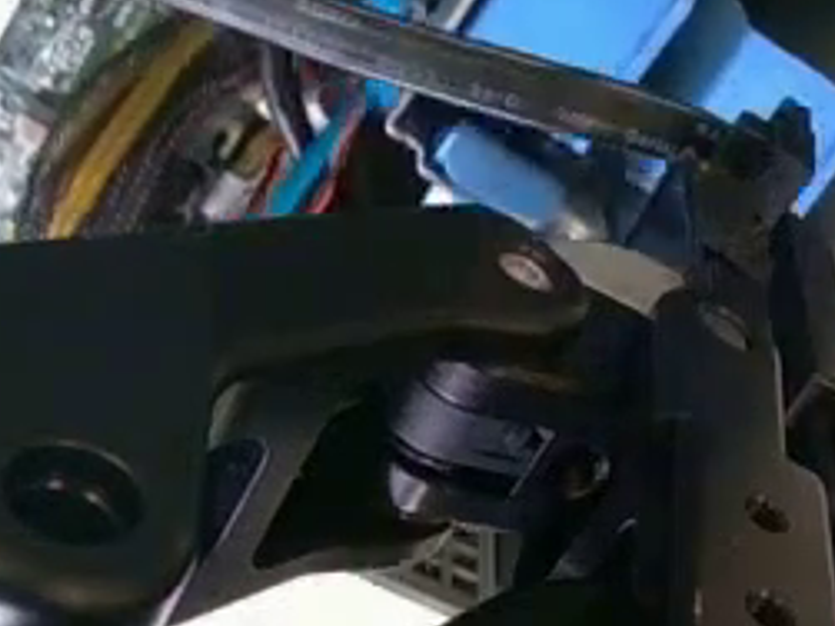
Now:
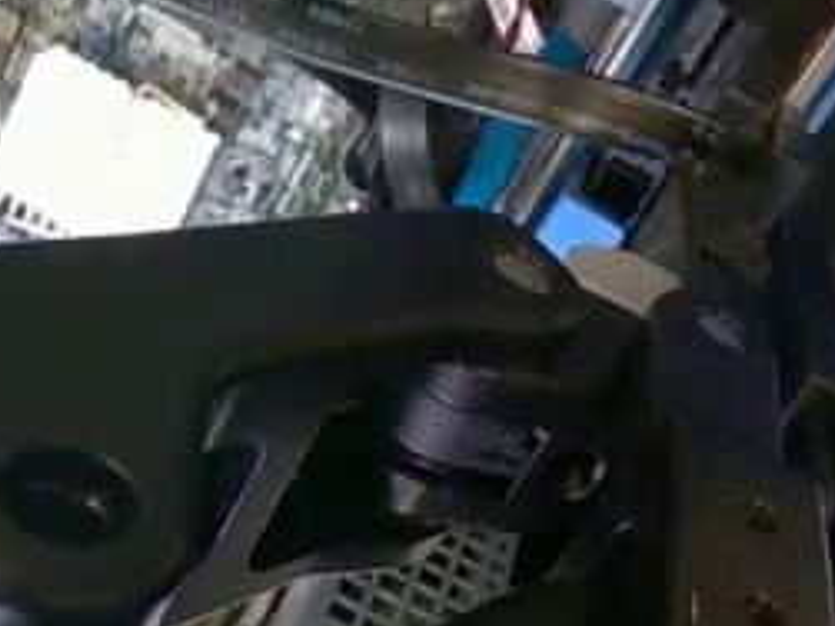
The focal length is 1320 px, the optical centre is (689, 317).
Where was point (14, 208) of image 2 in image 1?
out of view
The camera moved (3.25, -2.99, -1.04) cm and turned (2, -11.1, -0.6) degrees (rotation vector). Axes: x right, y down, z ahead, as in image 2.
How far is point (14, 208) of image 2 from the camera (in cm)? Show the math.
Match in image 1: out of view, so can't triangulate
Estimated depth: about 31.5 cm
